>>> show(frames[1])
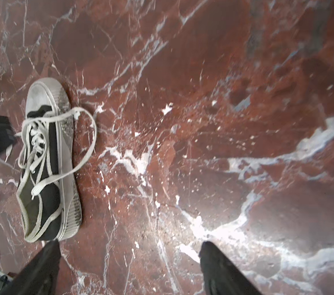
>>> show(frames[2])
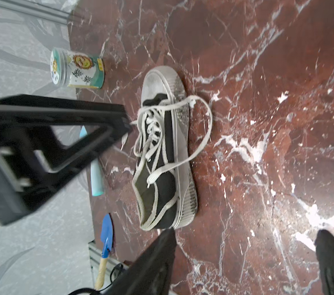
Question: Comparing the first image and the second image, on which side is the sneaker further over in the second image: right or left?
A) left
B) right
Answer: B

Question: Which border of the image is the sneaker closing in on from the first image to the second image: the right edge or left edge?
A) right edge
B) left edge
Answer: A

